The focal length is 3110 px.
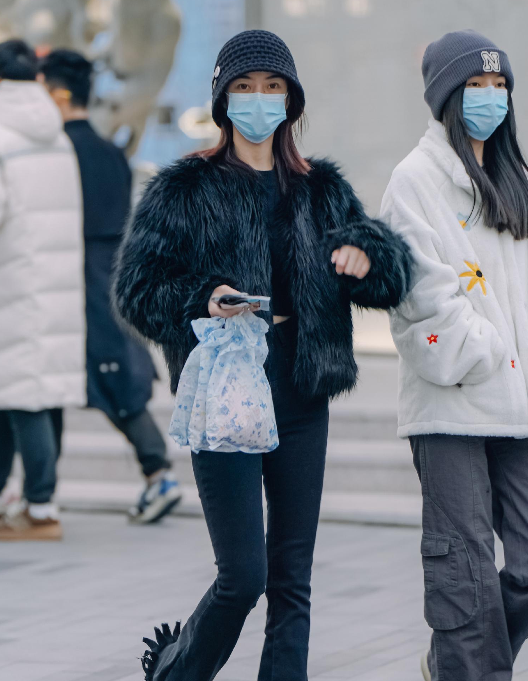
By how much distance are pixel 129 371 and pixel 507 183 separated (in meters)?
7.47

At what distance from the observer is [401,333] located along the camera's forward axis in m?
7.61

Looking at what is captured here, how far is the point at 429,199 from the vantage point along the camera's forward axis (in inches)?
297

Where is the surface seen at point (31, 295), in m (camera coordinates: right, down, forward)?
(-1.07, -0.21, 14.31)

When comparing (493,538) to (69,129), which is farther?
(69,129)

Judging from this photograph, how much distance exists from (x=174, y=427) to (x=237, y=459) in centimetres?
24

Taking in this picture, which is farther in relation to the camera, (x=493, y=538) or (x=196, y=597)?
(x=196, y=597)

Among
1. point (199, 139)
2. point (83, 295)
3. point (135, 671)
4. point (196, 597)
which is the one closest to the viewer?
point (135, 671)

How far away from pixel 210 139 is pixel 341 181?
18926 mm

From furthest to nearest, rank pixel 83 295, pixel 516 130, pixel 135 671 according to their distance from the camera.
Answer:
pixel 83 295 > pixel 135 671 > pixel 516 130

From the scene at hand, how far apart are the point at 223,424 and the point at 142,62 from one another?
65.1 ft

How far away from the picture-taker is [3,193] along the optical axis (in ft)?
46.3

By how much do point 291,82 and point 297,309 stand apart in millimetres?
581

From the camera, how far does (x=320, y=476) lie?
7.42 m

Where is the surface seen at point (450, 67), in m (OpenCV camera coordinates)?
(0.46, -0.67, 7.64)

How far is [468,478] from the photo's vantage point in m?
7.49

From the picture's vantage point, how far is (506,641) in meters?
7.50

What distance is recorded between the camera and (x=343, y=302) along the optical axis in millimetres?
7425

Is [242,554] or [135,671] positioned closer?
[242,554]

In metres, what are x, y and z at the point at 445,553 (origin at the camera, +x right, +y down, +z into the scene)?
(0.44, 0.51, 7.49)

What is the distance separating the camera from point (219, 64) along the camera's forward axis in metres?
7.56

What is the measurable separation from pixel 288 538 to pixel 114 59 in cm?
1930

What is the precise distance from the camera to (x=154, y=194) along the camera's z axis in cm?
733
